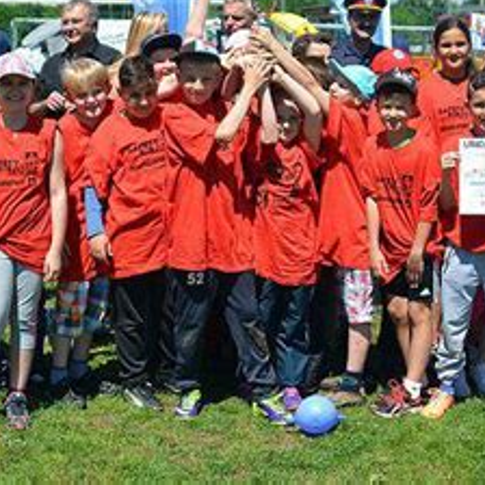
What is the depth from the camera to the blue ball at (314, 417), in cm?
519.9
